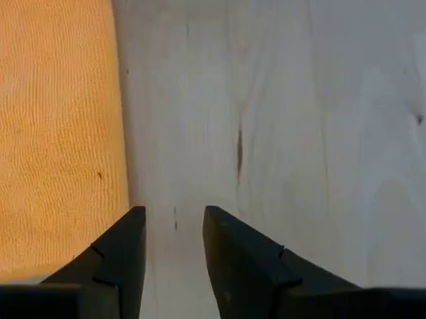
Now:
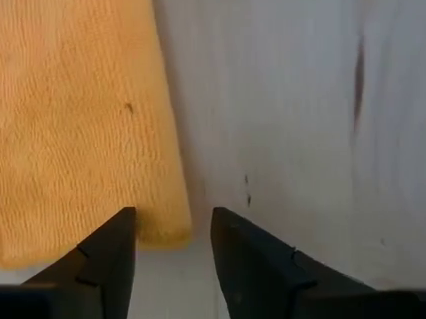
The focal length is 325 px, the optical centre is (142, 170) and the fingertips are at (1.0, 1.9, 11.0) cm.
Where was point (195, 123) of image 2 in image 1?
[142, 181]
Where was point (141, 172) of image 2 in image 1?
[101, 216]
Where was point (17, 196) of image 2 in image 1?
[12, 227]
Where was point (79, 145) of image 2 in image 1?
[63, 195]
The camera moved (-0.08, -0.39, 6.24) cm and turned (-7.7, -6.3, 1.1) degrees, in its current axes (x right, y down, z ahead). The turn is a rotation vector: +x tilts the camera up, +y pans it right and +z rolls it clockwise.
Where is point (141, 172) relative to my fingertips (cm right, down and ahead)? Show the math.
Same point in image 1: (101, 216)
Lens distortion: small
Without the rotation = (101, 216) rotated by (7.7, 6.3, -1.1) degrees = (138, 172)
Disparity in x = 138 - 141 = -3 px, too small to triangulate
Depth by eye ≈ 12.6 cm
Right of the camera = (x - centre x) × depth / focal length = (141 - 142) × 12.6 / 325 = 0.0 cm
Down from the camera = (y - centre y) × depth / focal length = (172 - 170) × 12.6 / 325 = 0.1 cm
Offset = (right, down, depth) - fingertips = (0.0, 0.1, 12.6) - (1.0, 1.9, 11.0) = (-1.0, -1.8, 1.6) cm
Between the fingers? no
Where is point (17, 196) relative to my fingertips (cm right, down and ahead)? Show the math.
Same point in image 1: (12, 227)
Lens distortion: small
Without the rotation = (12, 227) rotated by (7.7, 6.3, -1.1) degrees = (54, 183)
Disparity in x = 54 - 17 = 37 px
Pixels from centre = 54 - 142 = -88 px
Depth = (focal length × move right - pixels from centre × move ahead) / disparity = (325 × (-0.08) - (-88) × 6.24) / 37 = (-26 - (-549.12)) / 37 = 523.12 / 37 = 14.1 cm
Right of the camera = (x - centre x) × depth / focal length = (17 - 142) × 14.1 / 325 = -5.4 cm
Down from the camera = (y - centre y) × depth / focal length = (196 - 170) × 14.1 / 325 = 1.1 cm
Offset = (right, down, depth) - fingertips = (-5.4, 1.1, 14.1) - (1.0, 1.9, 11.0) = (-6.4, -0.8, 3.1) cm
Between the fingers? no
